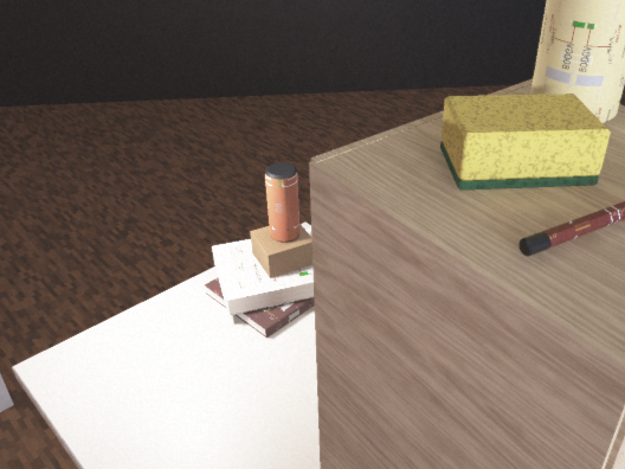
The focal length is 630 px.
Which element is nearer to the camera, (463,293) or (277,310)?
(463,293)

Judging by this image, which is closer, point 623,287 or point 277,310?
point 623,287

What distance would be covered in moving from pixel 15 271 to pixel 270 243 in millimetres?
1585

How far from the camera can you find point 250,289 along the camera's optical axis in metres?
1.09

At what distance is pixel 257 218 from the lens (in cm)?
259.1

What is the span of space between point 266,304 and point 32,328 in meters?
1.30

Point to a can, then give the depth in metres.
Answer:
(283, 201), 1.058 metres

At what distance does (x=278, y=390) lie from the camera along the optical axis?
975 mm

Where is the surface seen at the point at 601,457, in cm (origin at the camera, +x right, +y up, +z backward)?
(13.2, -10.2, -27.9)

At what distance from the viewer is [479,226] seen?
1.097ft

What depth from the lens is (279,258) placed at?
43.13 inches

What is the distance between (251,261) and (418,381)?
787 millimetres

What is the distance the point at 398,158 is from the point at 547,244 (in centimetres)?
12.4

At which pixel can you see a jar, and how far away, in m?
(592, 24), 0.386 m

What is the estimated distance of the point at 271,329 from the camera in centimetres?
106.8

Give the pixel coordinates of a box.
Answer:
(281,252)

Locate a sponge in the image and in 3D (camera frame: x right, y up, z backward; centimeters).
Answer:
(522,141), at (11.9, 5.3, -34.7)

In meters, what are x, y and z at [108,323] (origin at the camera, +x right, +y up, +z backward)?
(-0.344, -0.151, -1.113)

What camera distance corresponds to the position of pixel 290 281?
3.615 feet

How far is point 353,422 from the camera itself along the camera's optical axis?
1.591ft
